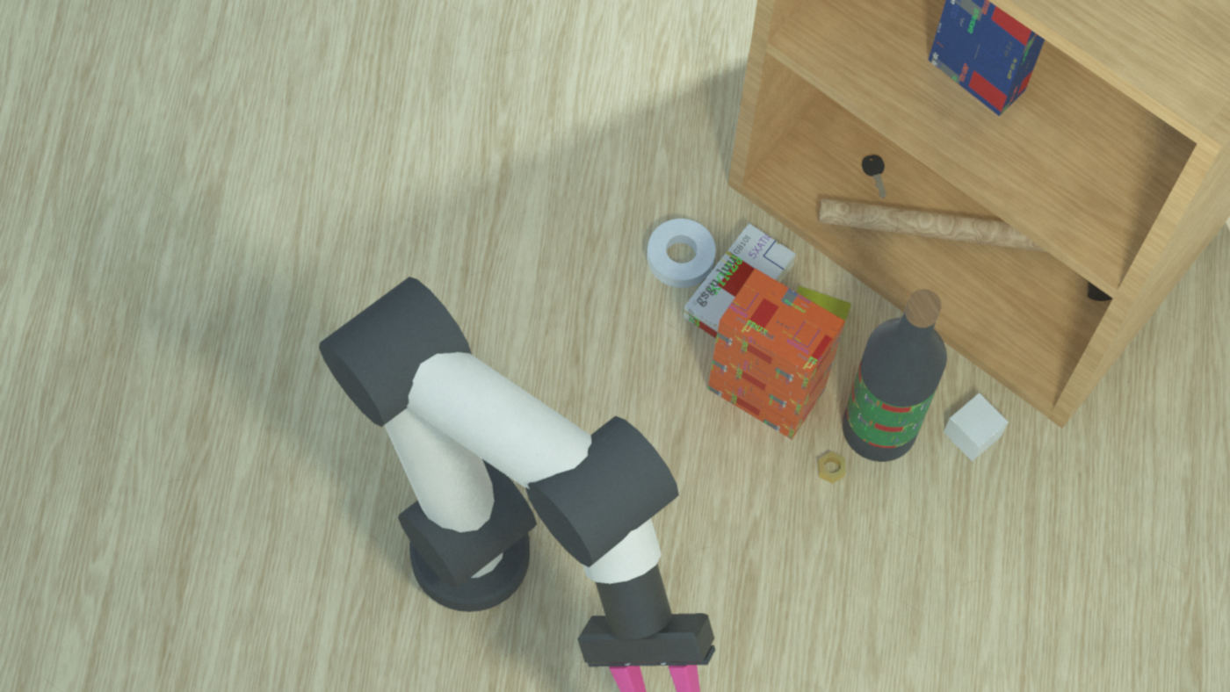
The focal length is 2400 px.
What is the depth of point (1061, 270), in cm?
244.7
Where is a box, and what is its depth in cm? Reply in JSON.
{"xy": [774, 353], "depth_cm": 223.2}
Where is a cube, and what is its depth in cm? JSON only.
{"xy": [975, 427], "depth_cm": 235.2}
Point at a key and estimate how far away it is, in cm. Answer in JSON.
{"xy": [875, 171], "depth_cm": 248.1}
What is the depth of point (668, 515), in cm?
235.0
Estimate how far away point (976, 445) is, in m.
2.346
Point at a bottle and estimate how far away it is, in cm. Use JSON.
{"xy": [896, 381], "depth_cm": 220.0}
